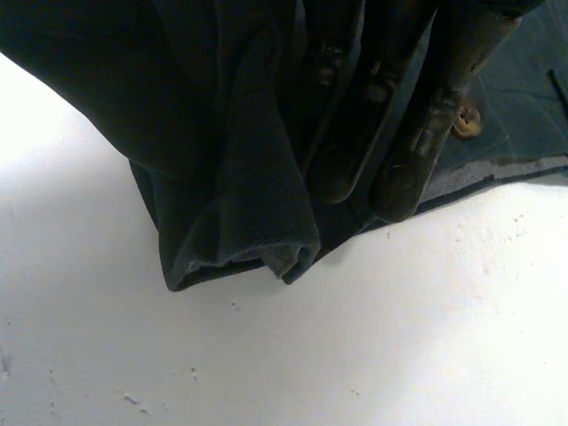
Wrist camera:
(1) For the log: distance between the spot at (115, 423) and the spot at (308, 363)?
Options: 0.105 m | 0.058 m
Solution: 0.058 m
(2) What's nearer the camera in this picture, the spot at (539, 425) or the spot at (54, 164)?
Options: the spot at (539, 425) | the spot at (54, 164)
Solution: the spot at (54, 164)
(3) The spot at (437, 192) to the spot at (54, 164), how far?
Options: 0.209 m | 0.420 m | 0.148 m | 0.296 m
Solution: 0.148 m
